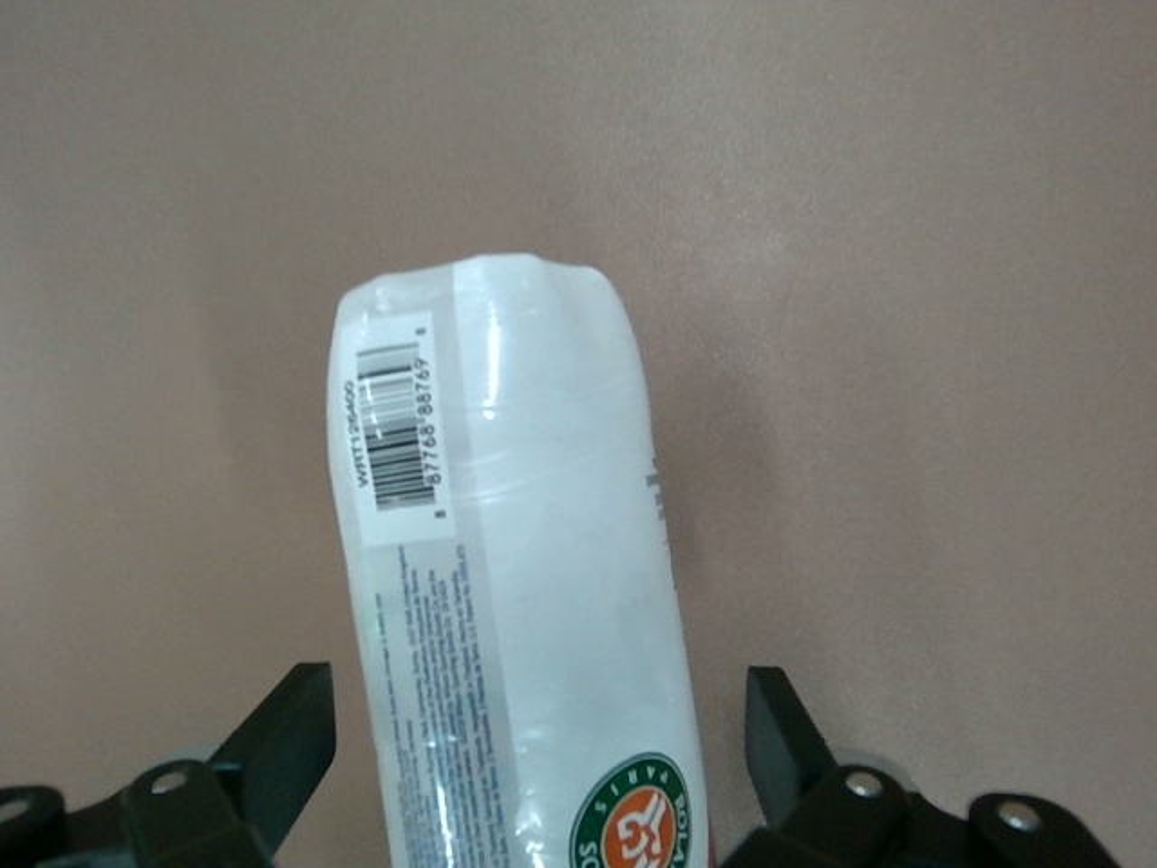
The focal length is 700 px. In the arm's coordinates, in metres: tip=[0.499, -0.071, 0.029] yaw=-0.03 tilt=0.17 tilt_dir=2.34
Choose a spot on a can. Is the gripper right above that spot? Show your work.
Can: pixel (516, 595)
Spot straight below the gripper: (540, 706)
Gap right in the picture ~ 0.003 m
Gap up in the picture ~ 0.033 m
Picture right, in the arm's axes = (cos(yaw), sin(yaw)) = (cos(-0.03), sin(-0.03)) = (1.000, -0.030)
Picture up, in the arm's axes = (-sin(yaw), cos(yaw)) = (0.030, 1.000)
Move = gap right * picture right + gap up * picture up = 0.003 * (1.000, -0.030) + 0.033 * (0.030, 1.000) = (0.004, 0.033) m
New position = tip + move = (0.499, -0.071) + (0.004, 0.033) = (0.503, -0.038) m
Distance to move = sqrt(0.004**2 + 0.033**2) = 0.033 m
Lined up (within 0.02 m)? 0.033 >= 0.02, so no
